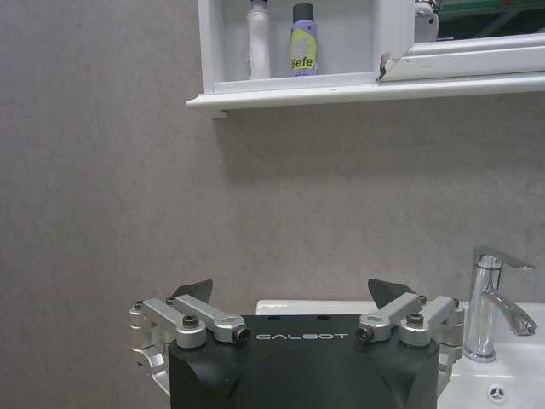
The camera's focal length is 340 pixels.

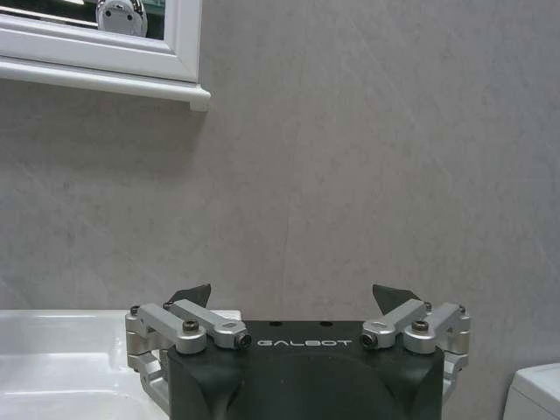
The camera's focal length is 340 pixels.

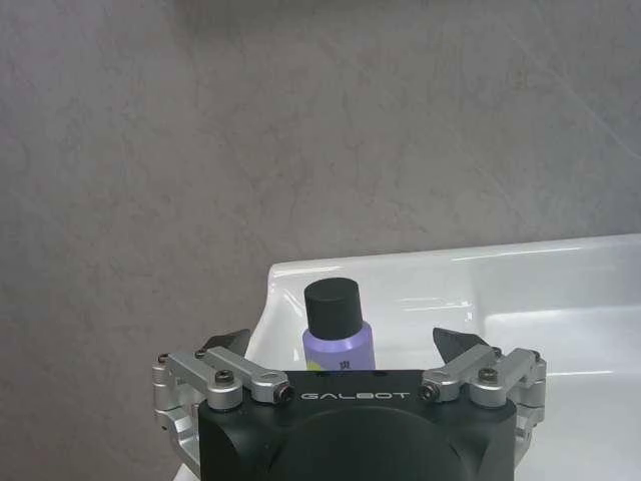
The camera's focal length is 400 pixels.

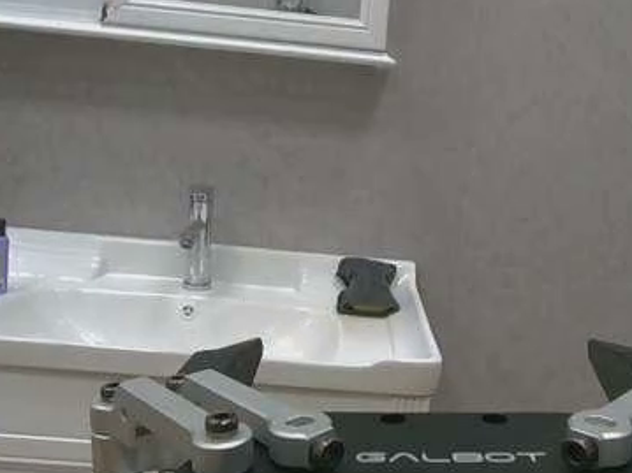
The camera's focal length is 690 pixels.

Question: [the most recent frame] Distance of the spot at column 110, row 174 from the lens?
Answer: ~52.9 inches

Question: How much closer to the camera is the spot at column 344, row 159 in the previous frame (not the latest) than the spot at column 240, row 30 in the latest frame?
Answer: 30.1 inches

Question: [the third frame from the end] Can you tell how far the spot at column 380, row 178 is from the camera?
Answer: ~27.1 inches

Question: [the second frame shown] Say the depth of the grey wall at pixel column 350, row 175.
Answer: ~26.5 inches

